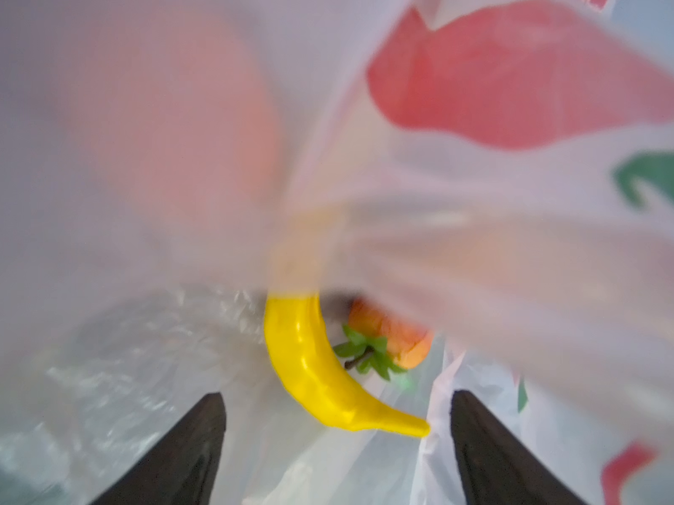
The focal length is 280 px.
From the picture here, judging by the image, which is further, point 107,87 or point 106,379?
point 106,379

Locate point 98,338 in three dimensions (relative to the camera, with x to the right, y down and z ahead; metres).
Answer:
(-0.096, 0.032, 0.113)

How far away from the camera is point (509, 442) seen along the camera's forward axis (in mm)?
77

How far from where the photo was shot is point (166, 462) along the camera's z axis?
0.06 meters

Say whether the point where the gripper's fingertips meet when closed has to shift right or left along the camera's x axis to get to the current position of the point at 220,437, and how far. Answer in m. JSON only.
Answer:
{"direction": "left", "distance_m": 0.035}

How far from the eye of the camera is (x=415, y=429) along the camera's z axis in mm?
173

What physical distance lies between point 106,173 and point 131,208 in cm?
1.3

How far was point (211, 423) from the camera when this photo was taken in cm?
8.2

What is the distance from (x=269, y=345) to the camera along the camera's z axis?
0.14 metres

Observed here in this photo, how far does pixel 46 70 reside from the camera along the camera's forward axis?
79 mm

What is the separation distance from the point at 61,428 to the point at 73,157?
0.346 feet

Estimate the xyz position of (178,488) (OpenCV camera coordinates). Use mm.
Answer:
(-40, 55, 71)

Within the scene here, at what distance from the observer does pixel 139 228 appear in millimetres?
107

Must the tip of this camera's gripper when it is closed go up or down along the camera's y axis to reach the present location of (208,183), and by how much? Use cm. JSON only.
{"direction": "up", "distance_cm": 7.6}

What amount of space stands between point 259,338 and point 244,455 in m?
0.08

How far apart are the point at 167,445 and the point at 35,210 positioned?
8.1 centimetres

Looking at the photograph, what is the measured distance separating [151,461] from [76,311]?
0.243 feet

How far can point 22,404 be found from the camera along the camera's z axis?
105mm

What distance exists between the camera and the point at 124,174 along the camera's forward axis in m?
0.10

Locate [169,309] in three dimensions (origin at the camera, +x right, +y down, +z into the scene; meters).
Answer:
(-0.075, 0.024, 0.125)

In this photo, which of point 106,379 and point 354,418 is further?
point 354,418

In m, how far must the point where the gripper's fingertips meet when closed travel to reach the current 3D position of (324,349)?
0.05

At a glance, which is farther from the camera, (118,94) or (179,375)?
(179,375)

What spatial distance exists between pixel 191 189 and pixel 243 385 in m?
0.11

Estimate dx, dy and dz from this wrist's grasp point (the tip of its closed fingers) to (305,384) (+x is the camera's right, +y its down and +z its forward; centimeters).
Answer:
(-1.3, 1.0, 4.4)
